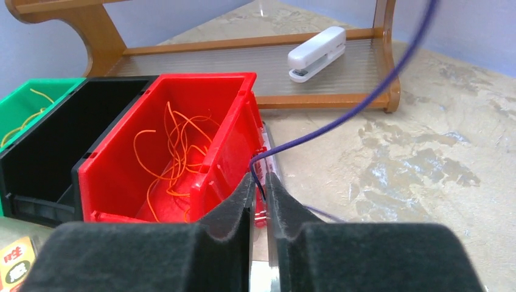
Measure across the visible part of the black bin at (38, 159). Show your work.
Real size ≈ 17.9 cm
Opposite edges: (23, 219), (97, 77)
Apparent size = √((97 − 23)² + (219 − 77)²) = 160 px
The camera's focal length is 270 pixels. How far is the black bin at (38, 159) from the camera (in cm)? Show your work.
Distance = focal length × real size / apparent size = 270 × 17.9 / 160 = 30.2 cm
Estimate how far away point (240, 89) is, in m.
0.275
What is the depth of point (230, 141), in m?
0.226
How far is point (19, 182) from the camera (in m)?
0.275
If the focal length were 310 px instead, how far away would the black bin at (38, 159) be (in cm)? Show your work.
Distance = focal length × real size / apparent size = 310 × 17.9 / 160 = 34.7 cm
